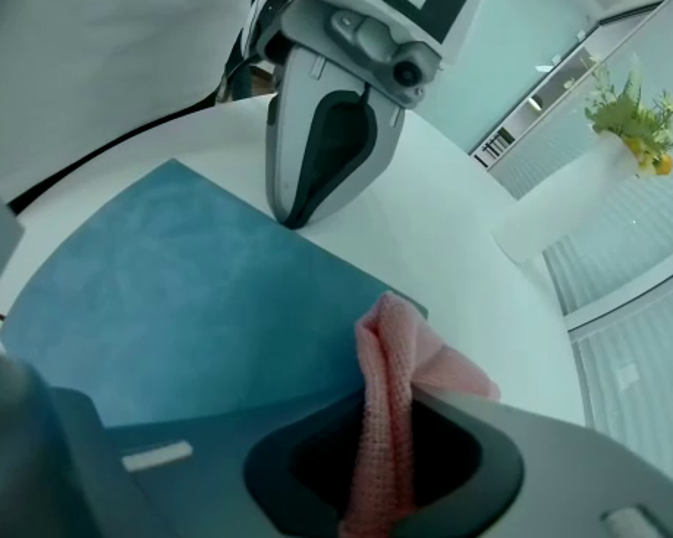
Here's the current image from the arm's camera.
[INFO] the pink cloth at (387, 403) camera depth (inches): 3
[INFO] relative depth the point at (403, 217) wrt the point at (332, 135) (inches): 3
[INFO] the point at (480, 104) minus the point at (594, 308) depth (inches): 47
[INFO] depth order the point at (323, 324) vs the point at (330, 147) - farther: point at (330, 147)
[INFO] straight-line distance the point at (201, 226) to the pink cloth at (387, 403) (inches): 5
